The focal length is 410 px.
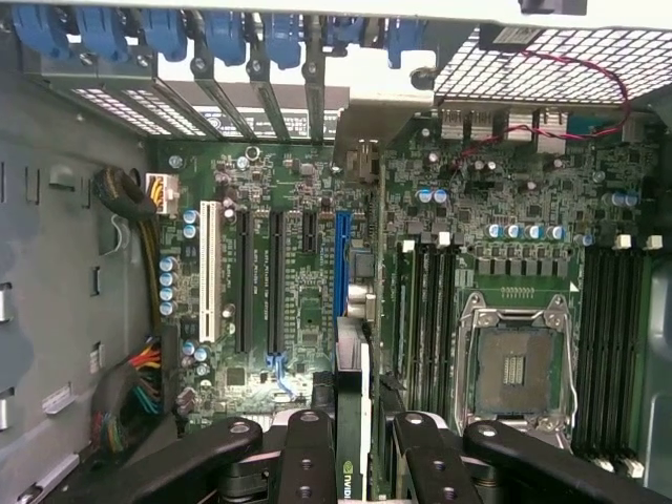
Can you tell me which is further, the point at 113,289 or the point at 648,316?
the point at 648,316

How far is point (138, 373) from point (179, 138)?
13.8 cm

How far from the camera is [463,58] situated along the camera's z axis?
171 millimetres

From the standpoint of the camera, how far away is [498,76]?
18.9 cm

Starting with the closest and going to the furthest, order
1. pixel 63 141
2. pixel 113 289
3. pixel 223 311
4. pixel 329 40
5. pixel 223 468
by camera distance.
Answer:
pixel 223 468
pixel 329 40
pixel 63 141
pixel 113 289
pixel 223 311

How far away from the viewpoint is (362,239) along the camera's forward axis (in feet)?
0.86

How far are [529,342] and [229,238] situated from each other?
0.21 metres

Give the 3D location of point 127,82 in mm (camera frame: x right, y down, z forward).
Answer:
(-78, -66, 154)

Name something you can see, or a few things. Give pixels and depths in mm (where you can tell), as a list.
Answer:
- green motherboard (305, 303): 266 mm
- square silver processor socket (515, 368): 272 mm
- gpu (351, 419)

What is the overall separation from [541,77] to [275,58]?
12.4cm

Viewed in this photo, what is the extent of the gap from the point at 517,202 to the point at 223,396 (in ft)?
0.75

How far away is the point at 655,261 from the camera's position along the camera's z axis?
268 mm

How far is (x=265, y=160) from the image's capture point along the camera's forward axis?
260 mm

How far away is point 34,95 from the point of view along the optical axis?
156mm

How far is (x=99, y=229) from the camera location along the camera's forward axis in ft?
0.68

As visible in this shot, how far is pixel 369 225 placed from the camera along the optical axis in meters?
0.26

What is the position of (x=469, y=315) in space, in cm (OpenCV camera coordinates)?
(8.8, 3.8, 26.9)

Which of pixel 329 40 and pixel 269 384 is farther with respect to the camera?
pixel 269 384
